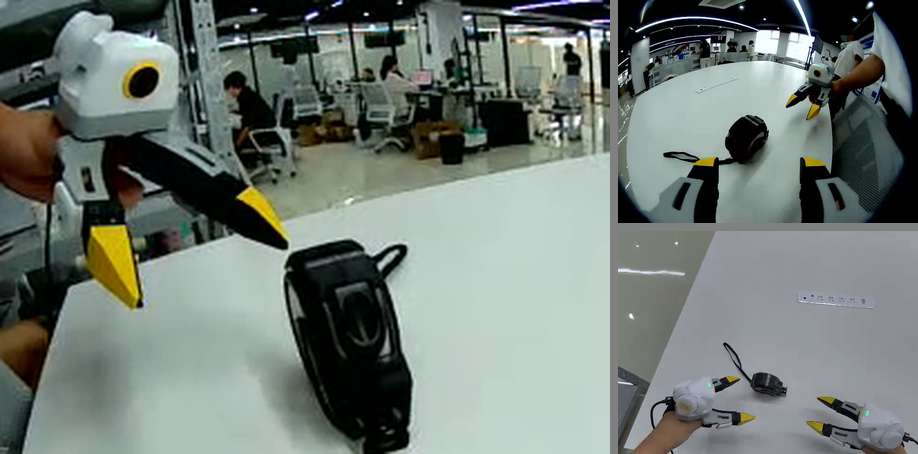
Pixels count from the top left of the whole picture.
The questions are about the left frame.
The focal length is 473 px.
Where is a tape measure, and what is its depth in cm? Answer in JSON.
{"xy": [347, 336], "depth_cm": 21.5}
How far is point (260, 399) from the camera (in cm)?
27.5
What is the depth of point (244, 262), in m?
0.50
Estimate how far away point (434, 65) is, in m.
5.16
